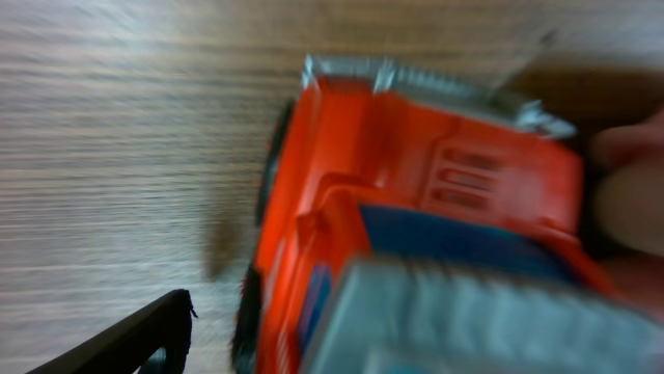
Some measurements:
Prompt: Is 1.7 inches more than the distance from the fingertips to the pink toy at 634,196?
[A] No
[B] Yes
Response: [A]

